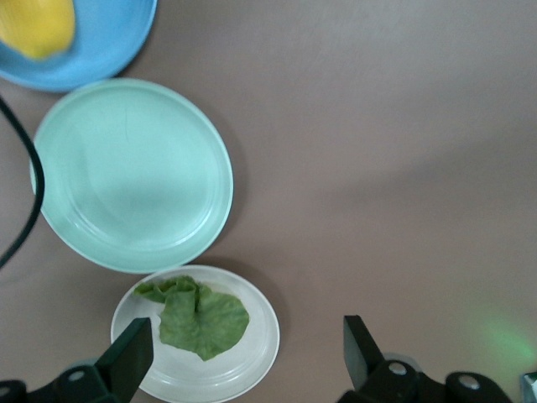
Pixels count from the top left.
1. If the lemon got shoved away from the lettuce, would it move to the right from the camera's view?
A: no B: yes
A: no
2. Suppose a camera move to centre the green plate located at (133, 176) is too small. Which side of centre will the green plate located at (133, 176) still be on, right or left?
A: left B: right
A: left
